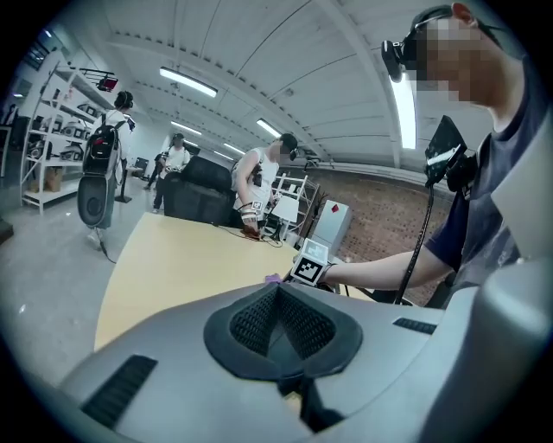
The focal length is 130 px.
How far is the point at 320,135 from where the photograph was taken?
2736mm

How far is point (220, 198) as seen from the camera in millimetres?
899

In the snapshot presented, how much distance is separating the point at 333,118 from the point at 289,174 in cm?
273.6

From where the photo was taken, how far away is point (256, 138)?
13.447 ft

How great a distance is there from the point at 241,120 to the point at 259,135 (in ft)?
2.659

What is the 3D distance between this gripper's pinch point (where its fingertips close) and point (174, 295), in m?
0.328

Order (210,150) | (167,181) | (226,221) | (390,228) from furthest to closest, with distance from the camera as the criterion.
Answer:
1. (210,150)
2. (390,228)
3. (226,221)
4. (167,181)

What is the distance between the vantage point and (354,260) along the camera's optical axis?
2.706 m

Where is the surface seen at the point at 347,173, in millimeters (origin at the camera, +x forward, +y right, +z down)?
(3203, 1942, -1294)

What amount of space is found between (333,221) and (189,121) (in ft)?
20.063

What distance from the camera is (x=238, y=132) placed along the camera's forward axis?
3.714 metres

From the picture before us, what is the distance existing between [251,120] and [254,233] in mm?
3634

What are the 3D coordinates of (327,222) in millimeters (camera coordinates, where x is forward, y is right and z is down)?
(2772, 1130, 46)

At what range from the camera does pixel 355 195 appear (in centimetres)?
297.3

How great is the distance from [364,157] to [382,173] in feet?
2.397

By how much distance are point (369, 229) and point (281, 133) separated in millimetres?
3014

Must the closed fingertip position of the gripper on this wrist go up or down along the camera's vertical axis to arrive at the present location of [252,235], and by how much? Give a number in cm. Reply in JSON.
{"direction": "down", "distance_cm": 5.5}

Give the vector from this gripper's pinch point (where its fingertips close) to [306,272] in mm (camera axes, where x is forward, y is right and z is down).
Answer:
(177, 60, 68)

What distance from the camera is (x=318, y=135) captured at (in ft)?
9.059

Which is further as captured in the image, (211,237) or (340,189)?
(340,189)

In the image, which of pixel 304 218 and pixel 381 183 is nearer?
pixel 381 183

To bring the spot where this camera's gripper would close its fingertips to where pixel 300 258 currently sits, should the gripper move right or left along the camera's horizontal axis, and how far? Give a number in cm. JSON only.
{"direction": "right", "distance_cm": 4.5}

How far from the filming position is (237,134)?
418.1cm

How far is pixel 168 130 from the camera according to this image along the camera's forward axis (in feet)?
13.870

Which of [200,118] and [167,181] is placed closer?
[167,181]

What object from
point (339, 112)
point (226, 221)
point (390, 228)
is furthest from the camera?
point (390, 228)

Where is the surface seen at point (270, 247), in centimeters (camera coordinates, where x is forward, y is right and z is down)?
(88.0, -4.0, 18.0)
